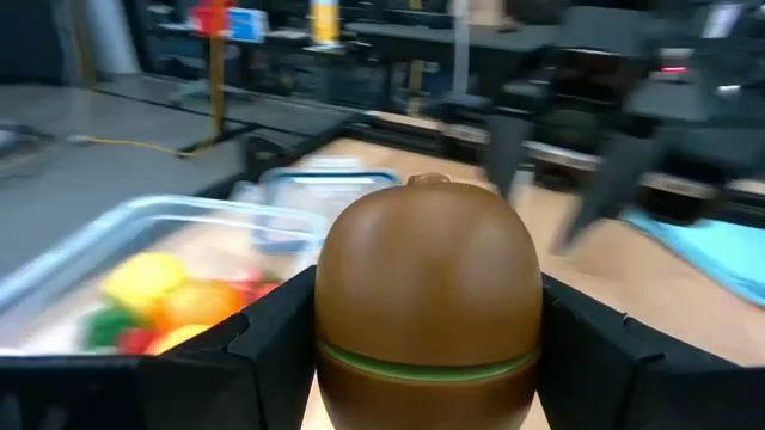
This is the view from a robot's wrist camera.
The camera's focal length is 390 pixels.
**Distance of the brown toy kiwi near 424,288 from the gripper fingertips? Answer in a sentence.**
Distance from the claw tips to the brown toy kiwi near 424,288 is estimated at 3.7 cm.

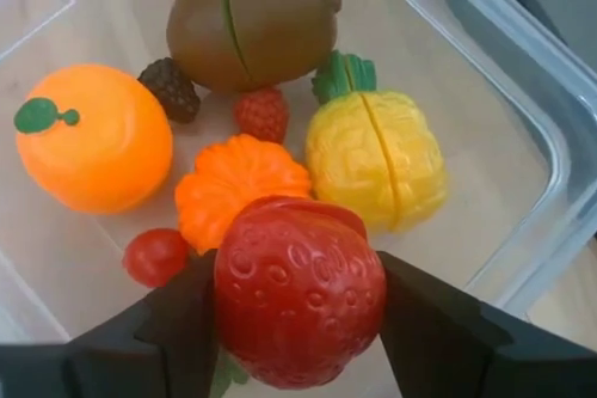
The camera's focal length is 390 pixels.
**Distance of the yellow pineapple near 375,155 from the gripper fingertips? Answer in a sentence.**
Distance from the claw tips to the yellow pineapple near 375,155 is estimated at 5.5 cm.

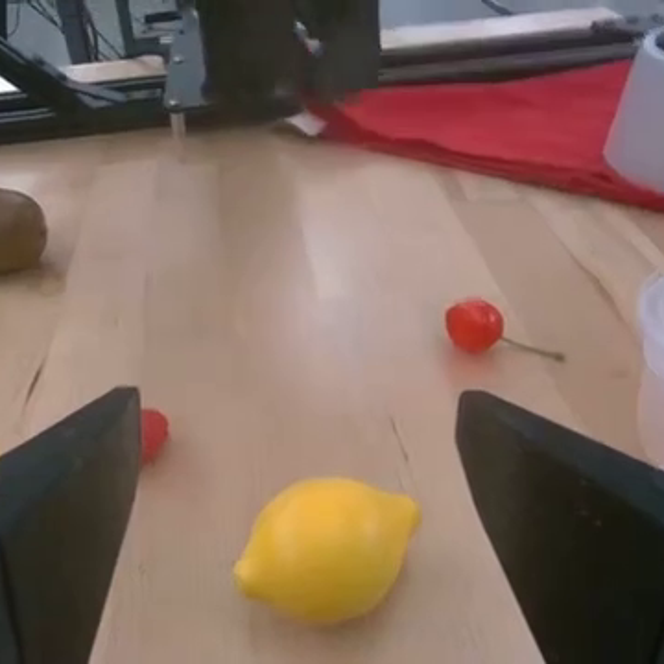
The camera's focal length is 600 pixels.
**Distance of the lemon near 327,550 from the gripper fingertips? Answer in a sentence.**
Distance from the claw tips to the lemon near 327,550 is estimated at 8.4 cm.

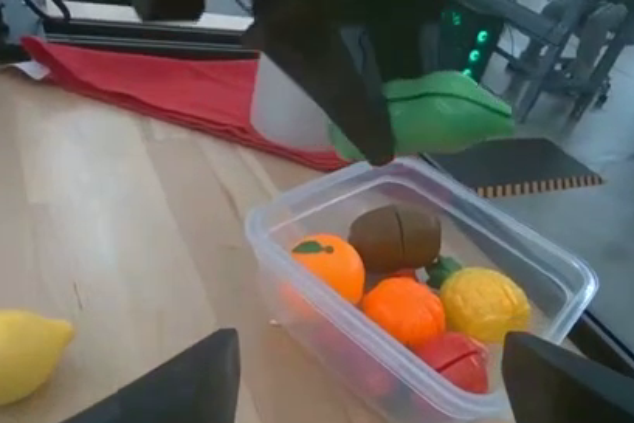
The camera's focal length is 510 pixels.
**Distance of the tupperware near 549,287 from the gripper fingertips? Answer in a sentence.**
Distance from the claw tips to the tupperware near 549,287 is estimated at 27.3 cm.

